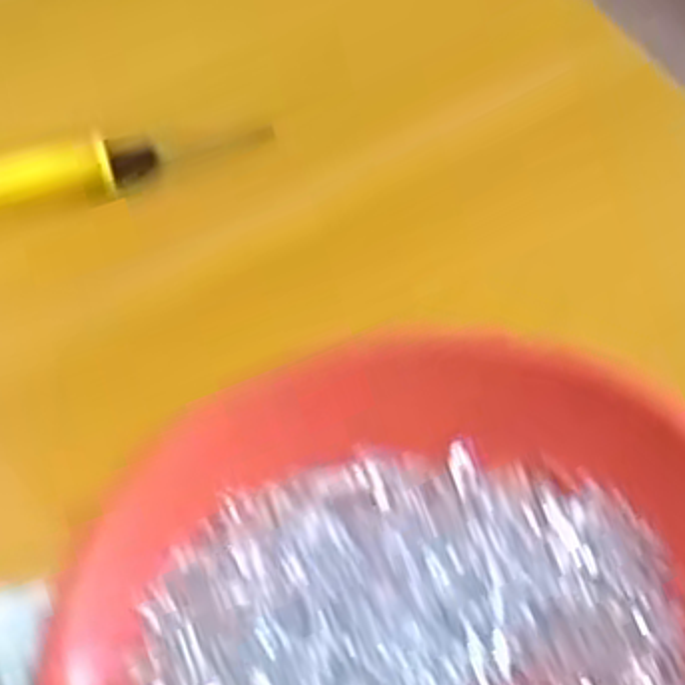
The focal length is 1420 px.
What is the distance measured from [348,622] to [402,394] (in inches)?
3.05

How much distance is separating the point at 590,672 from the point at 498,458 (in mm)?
73

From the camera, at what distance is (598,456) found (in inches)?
15.63

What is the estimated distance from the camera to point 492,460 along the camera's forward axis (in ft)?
1.352

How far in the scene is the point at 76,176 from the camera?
511mm

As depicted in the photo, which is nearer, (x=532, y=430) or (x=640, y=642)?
(x=640, y=642)

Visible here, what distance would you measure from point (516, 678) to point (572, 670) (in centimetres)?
1.5

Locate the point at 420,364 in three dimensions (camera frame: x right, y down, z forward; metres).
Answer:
(0.023, 0.007, 0.419)

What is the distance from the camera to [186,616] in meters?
0.379

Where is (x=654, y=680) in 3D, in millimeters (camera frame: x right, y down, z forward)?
(81, 88, 360)

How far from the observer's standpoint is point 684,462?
38.0cm

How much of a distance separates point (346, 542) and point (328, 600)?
0.019 metres

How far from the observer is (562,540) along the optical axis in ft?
1.270

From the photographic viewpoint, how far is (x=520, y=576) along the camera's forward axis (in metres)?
0.380

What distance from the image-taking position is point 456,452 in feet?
1.354

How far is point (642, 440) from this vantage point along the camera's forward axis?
1.276 feet

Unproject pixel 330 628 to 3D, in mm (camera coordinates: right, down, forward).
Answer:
(-3, 75, 372)

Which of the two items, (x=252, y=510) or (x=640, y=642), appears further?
(x=252, y=510)

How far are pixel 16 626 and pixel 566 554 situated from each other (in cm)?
15.1

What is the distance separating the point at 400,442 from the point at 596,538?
0.068 metres
